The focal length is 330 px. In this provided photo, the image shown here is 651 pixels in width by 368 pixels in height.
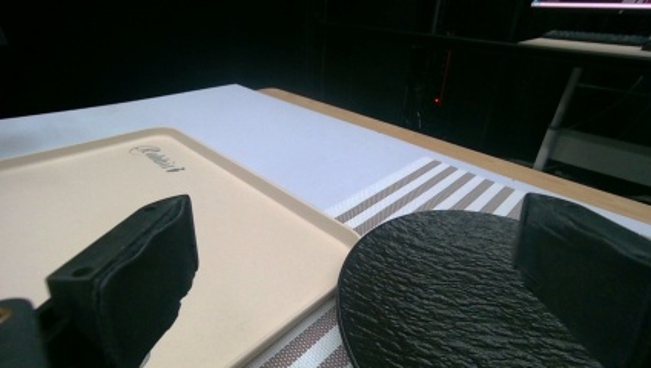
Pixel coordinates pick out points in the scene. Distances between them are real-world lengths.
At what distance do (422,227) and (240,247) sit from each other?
15.0cm

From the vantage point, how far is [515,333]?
0.660ft

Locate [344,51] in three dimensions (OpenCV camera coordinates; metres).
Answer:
(0.096, -0.639, 1.606)

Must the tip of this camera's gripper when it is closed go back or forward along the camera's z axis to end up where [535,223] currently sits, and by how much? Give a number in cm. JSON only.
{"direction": "back", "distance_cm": 3.5}

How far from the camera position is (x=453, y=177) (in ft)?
1.301

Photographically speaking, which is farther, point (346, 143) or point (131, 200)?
point (346, 143)

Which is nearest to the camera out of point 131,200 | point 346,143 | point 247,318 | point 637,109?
point 247,318

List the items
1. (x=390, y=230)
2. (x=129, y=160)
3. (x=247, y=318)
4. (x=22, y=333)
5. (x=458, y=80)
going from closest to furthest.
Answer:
(x=22, y=333) → (x=247, y=318) → (x=390, y=230) → (x=129, y=160) → (x=458, y=80)

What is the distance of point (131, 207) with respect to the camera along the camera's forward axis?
1.022 feet

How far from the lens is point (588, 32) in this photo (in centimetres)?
126.7

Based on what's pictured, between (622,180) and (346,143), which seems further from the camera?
(622,180)

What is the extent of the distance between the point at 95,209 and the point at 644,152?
168.6 cm

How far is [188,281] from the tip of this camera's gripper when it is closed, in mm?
55

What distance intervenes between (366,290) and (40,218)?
0.288 meters

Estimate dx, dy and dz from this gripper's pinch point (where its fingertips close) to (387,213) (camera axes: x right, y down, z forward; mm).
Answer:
(52, 23, 212)

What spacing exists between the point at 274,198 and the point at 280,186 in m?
0.014

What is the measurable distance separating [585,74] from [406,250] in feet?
5.182

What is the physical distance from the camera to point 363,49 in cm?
163.6

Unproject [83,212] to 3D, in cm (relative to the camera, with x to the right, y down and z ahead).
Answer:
(-22.0, 2.6, 30.2)

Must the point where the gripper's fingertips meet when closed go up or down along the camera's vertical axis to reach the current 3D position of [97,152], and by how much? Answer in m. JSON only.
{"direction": "up", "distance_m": 0.045}

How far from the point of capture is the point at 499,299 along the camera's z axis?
22.3 cm

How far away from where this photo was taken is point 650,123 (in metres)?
1.274

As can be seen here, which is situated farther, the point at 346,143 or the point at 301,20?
the point at 301,20

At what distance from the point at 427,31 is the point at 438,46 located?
0.463 meters

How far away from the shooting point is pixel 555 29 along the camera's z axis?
1.335 m

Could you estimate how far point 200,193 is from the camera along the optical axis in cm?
33.7

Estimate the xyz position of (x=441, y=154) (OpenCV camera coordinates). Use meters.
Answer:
(0.160, -0.041, 0.457)
